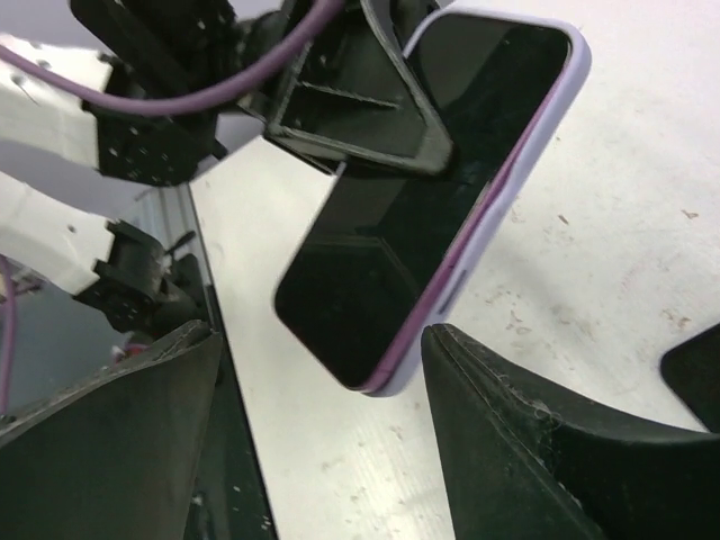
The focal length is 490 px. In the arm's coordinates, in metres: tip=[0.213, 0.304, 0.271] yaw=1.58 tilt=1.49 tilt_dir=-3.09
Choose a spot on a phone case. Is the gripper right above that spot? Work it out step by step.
Phone case: pixel (399, 362)
Where the gripper would land: (363, 370)
Offset right in the picture ≈ 0.014 m
Offset up in the picture ≈ 0.000 m
Picture right, in the arm's axes = (cos(yaw), sin(yaw)) = (cos(1.58), sin(1.58)) = (-0.009, 1.000)
Picture up, in the arm's axes = (-sin(yaw), cos(yaw)) = (-1.000, -0.009)
Move = offset right * picture right + offset up * picture up = 0.014 * (-0.009, 1.000) + 0.000 * (-1.000, -0.009) = (0.000, 0.014) m
Goal = tip + move = (0.213, 0.304) + (0.000, 0.014) = (0.213, 0.318) m
Distance to move = sqrt(0.000^2 + 0.014^2) = 0.014 m
Lined up (within 0.02 m)? 0.014 < 0.02, so yes
